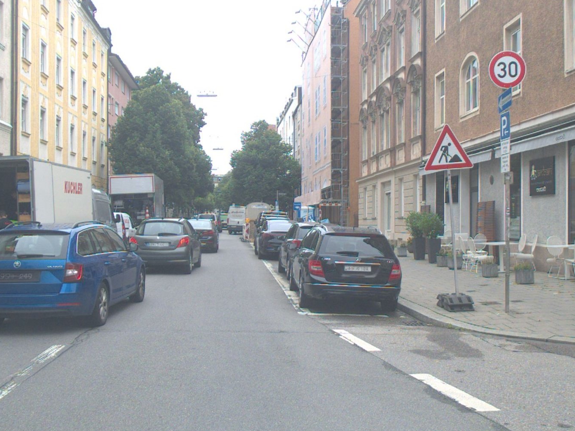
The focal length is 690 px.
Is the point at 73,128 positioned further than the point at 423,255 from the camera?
Yes

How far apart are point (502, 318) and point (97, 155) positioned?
5040cm

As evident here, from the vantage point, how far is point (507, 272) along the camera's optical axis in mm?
17974

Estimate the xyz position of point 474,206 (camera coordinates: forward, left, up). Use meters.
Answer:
(24.48, -6.58, 0.30)

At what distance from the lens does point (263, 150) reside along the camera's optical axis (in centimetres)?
7320

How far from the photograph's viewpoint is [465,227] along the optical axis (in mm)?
24575

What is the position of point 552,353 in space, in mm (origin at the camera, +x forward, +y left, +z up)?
(8281, -3137, -1563)

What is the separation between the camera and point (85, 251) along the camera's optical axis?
9784mm

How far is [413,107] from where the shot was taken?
1223 inches

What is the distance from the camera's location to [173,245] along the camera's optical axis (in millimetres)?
18151

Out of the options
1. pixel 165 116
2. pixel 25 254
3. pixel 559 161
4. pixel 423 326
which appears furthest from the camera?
pixel 165 116

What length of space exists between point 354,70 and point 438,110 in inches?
811

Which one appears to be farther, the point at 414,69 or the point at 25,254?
the point at 414,69

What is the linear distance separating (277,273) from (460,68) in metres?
10.5

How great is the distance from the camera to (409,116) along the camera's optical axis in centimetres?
3171

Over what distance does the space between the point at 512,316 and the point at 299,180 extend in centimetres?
6475

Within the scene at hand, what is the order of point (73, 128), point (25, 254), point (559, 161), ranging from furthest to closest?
1. point (73, 128)
2. point (559, 161)
3. point (25, 254)

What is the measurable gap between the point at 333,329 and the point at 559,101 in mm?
10395

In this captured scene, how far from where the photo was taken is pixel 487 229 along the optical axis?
21903 millimetres

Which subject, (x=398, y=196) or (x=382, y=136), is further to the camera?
(x=382, y=136)

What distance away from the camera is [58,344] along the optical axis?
8.40 m

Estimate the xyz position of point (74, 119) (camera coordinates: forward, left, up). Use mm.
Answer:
(48730, 15102, 6517)

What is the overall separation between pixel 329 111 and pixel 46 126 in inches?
731
